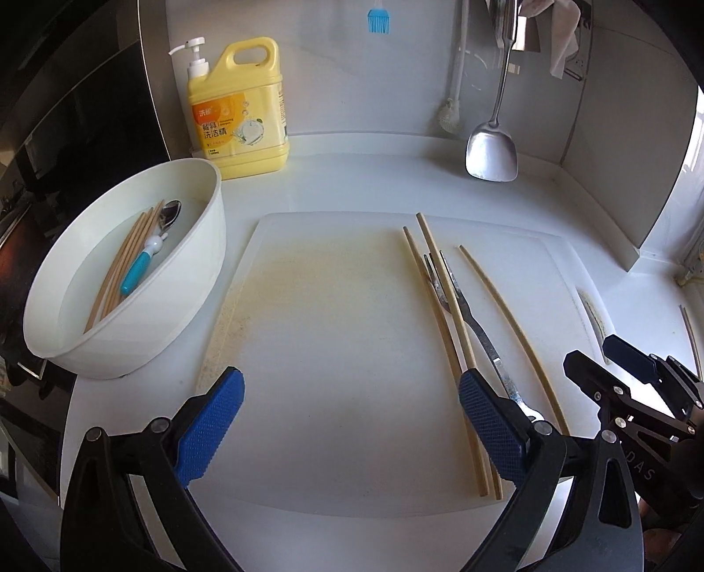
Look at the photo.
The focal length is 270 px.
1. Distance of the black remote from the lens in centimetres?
not in view
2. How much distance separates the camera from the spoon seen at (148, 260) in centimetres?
21.3 cm
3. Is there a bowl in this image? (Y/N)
Y
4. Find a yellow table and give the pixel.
not visible
